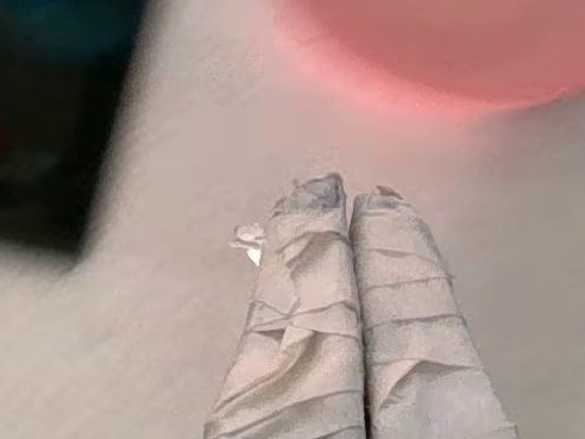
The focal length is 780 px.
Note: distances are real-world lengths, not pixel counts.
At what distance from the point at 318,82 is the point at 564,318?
0.160 m

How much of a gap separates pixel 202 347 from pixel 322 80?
14.4 cm

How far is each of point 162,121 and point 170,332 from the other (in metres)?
0.102

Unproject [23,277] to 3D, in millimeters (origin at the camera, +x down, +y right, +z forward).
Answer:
(26, -120, 339)

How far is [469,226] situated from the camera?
0.365 m

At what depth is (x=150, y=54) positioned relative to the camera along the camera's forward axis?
0.382 m

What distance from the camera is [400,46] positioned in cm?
39.4

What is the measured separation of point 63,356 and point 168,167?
9.8 centimetres

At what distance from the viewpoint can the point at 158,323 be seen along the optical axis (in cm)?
33.5

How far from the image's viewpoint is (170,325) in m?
0.336

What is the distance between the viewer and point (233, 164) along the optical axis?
0.366 m

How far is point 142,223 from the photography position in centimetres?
35.0

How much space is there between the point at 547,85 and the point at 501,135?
31 millimetres

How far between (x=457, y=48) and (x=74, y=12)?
0.630ft

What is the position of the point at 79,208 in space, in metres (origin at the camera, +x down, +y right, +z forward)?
(-0.005, -0.097, 0.351)

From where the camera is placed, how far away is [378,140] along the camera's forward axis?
1.225 feet

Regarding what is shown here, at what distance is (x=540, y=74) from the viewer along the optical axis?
14.70 inches

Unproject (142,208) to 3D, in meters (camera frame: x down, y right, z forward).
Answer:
(-0.005, -0.069, 0.353)
